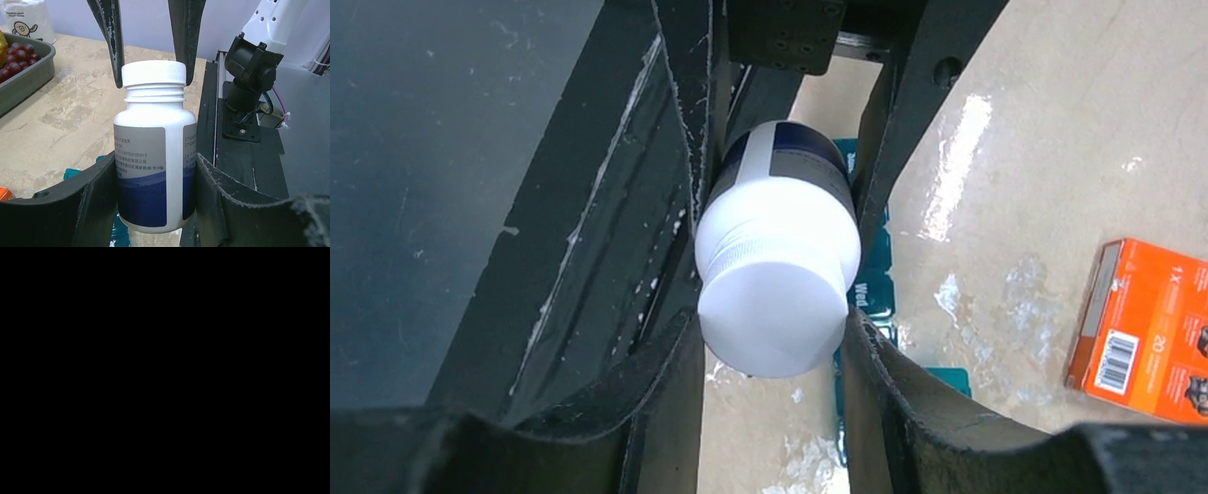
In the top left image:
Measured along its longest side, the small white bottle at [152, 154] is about nine centimetres.
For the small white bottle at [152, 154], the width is five centimetres.
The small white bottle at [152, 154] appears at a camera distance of ten centimetres.
